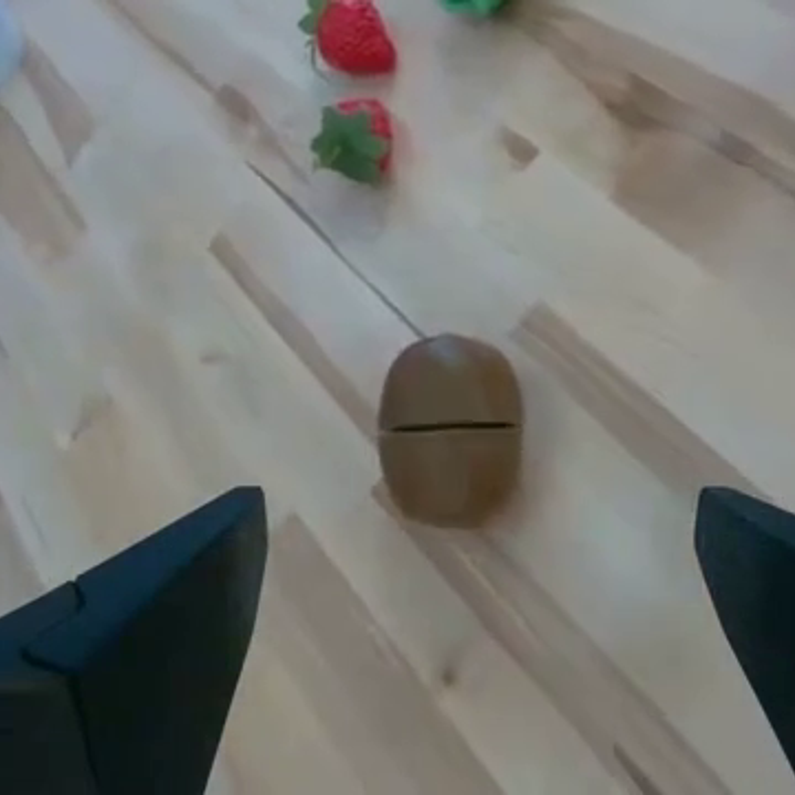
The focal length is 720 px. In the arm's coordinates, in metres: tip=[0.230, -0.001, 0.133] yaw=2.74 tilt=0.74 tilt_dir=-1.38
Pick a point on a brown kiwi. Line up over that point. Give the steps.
Brown kiwi: at (449, 427)
Going straight down, the gripper lands at: (667, 541)
Gap right in the picture ≈ -0.057 m
Gap up in the picture ≈ 0.035 m
Picture right, in the arm's axes = (cos(yaw), sin(yaw)) = (cos(2.74), sin(2.74)) = (-0.920, 0.391)
Picture up, in the arm's axes = (-sin(yaw), cos(yaw)) = (-0.391, -0.920)
Move = gap right × picture right + gap up × picture up = -0.057 × (-0.920, 0.391) + 0.035 × (-0.391, -0.920) = (0.039, -0.054) m
Goal = tip + move = (0.230, -0.001) + (0.039, -0.054) = (0.269, -0.055) m
Length of the move = √(0.039² + (-0.054)²) = 0.067 m
Lined up to begin with (within 0.02 m)? 0.067 ≥ 0.02, so no
